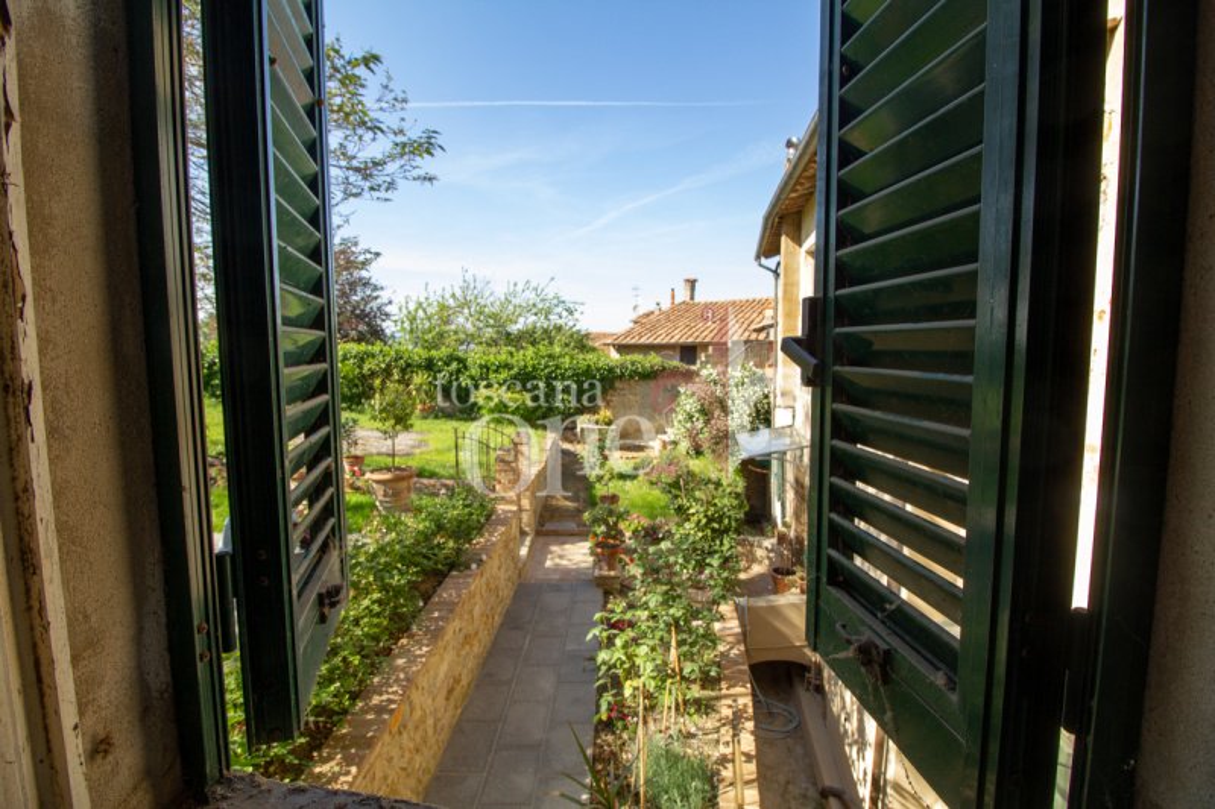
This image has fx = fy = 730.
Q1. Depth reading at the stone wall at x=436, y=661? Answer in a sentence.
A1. It's roughly 4.97 meters from the lens.

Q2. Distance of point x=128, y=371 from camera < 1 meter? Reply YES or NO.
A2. NO

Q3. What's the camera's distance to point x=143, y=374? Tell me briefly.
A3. 2.03 meters.

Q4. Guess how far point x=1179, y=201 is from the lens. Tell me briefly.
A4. Somewhere near 1.89 meters.

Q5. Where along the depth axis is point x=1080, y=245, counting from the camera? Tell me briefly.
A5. Roughly 1.92 meters from the viewpoint.

